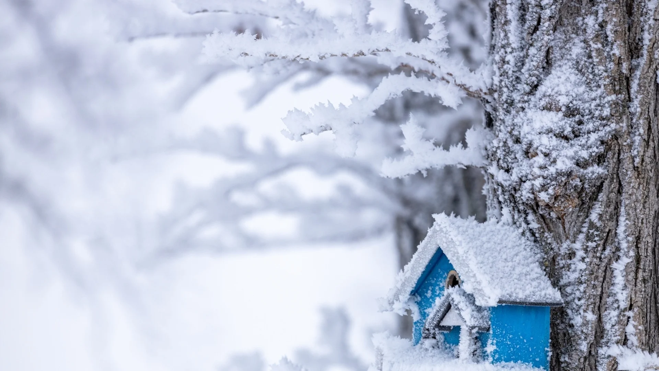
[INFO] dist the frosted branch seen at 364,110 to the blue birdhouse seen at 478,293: 26.0 centimeters
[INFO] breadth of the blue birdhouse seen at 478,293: 17.6 centimeters
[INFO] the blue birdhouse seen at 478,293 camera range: 79.4 centimeters
